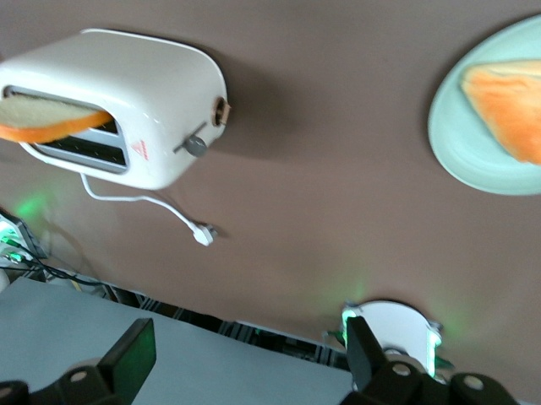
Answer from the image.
As far as I can tell, pixel (205,306) is 84.9 cm from the camera.
From where the picture was taken, pixel (333,223) is about 54.1 cm away.
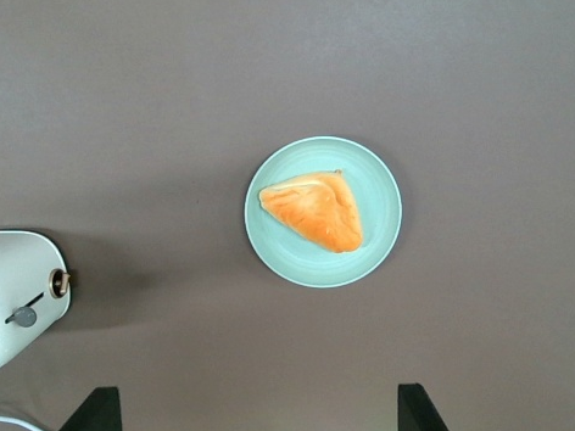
As far as I can tell, pixel (307,50) is 57.0 cm from the camera.
From where the picture was taken, pixel (419,210) is about 61.4 cm away.
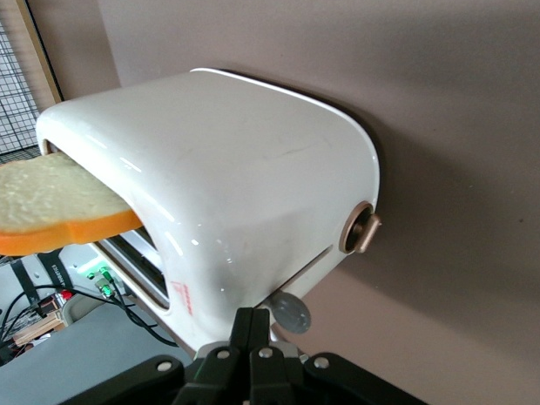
As far as I can tell, pixel (421,241) is 25.1 cm from the camera.
From where the picture was taken, pixel (344,48) is about 23.1 cm away.
